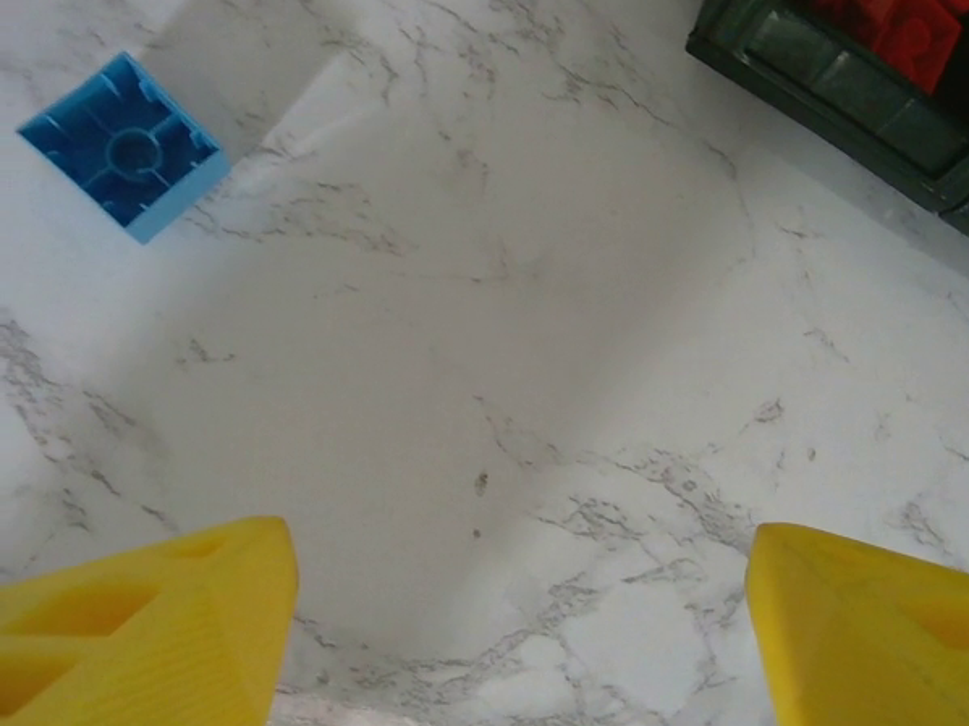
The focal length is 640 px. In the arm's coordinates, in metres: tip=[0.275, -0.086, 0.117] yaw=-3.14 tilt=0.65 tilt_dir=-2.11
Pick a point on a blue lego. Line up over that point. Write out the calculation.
Blue lego: at (123, 146)
Going straight down, the gripper lands at: (396, 460)
Gap right in the image ≈ -0.074 m
Gap up in the image ≈ 0.085 m
Image right, in the arm's axes = (cos(yaw), sin(yaw)) = (cos(-3.14), sin(-3.14)) = (-1.000, -0.002)
Image up, in the arm's axes = (-sin(yaw), cos(yaw)) = (0.002, -1.000)
Move = gap right · image right + gap up · image up = -0.074 · (-1.000, -0.002) + 0.085 · (0.002, -1.000) = (0.074, -0.085) m
Goal = tip + move = (0.275, -0.086) + (0.074, -0.085) = (0.349, -0.171) m
Distance to move = √(0.074² + (-0.085)²) = 0.113 m
Lined up already (within 0.02 m)? 0.113 ≥ 0.02, so no
